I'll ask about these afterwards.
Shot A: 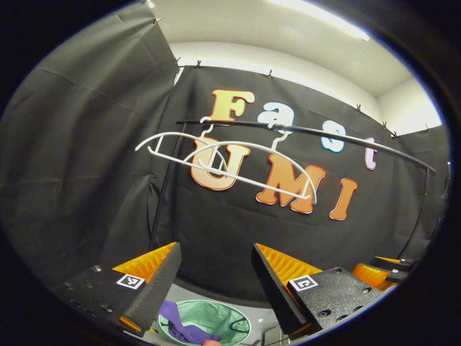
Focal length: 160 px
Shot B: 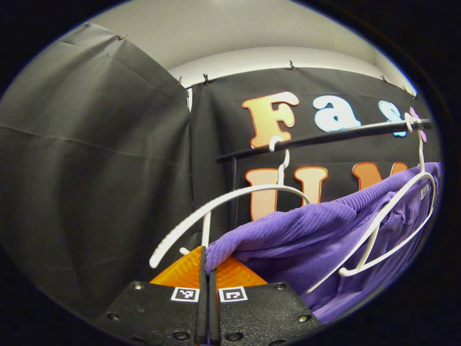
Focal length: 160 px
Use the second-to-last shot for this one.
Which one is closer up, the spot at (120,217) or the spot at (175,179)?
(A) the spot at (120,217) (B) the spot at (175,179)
(A) the spot at (120,217)
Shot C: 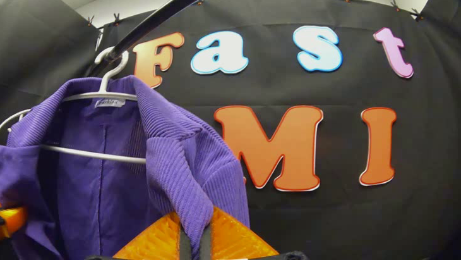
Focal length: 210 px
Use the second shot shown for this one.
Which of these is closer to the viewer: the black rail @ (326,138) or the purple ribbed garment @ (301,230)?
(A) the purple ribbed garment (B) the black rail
(A) the purple ribbed garment
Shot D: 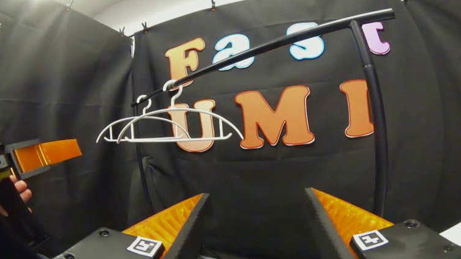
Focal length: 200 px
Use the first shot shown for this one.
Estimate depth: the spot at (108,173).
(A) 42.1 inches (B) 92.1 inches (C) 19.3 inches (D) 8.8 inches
(C) 19.3 inches
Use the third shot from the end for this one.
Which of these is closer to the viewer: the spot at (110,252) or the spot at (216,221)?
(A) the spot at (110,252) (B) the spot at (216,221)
(A) the spot at (110,252)
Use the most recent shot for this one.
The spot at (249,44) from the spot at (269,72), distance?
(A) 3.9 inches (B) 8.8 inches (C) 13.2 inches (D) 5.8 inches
(B) 8.8 inches
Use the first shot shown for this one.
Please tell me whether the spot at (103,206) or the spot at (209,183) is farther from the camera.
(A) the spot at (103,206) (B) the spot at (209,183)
(B) the spot at (209,183)
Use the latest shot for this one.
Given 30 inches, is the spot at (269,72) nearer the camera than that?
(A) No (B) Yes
(A) No
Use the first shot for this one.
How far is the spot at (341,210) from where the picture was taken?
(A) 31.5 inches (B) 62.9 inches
(A) 31.5 inches
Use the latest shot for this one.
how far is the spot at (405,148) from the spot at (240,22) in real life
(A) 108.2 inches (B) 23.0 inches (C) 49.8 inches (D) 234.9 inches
(C) 49.8 inches
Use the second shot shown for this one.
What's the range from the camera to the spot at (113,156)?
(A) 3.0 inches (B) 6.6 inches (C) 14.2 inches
(C) 14.2 inches
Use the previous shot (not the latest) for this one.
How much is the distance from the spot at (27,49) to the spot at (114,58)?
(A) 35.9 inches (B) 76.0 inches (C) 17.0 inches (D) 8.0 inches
(A) 35.9 inches
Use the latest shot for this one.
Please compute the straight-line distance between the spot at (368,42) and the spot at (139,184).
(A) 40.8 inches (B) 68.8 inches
(B) 68.8 inches
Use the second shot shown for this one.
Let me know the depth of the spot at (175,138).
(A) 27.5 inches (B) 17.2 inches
(A) 27.5 inches
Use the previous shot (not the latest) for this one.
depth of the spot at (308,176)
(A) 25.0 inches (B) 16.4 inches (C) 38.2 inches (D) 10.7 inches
(A) 25.0 inches
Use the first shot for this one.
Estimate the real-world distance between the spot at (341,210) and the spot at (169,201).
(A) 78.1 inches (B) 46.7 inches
(B) 46.7 inches
